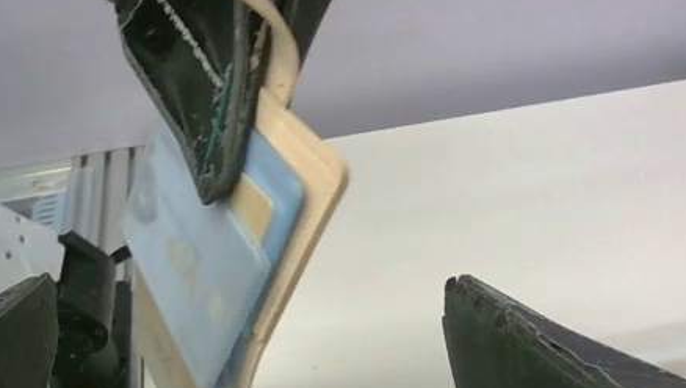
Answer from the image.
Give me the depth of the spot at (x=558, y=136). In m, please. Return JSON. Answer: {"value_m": 0.788}
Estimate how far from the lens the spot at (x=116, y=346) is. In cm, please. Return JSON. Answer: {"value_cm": 59.0}
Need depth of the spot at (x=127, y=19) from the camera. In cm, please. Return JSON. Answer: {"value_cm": 23.1}
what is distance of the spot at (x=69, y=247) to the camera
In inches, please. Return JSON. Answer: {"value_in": 19.4}
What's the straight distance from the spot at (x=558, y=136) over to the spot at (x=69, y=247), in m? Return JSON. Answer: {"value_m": 0.542}
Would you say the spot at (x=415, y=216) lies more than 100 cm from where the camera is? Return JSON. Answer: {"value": false}
